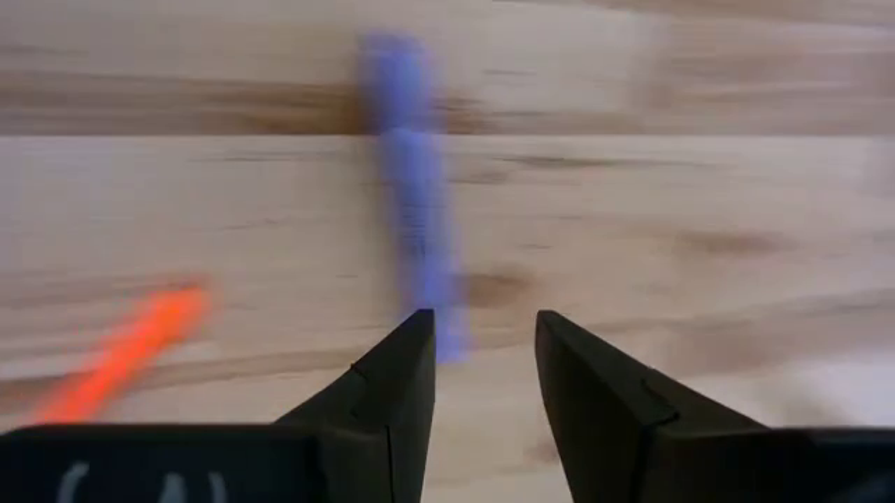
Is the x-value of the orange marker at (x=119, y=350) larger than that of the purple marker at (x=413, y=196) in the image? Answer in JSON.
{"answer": "no"}

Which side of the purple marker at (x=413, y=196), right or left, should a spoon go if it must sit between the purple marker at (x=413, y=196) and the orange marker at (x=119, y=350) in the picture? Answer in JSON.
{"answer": "left"}

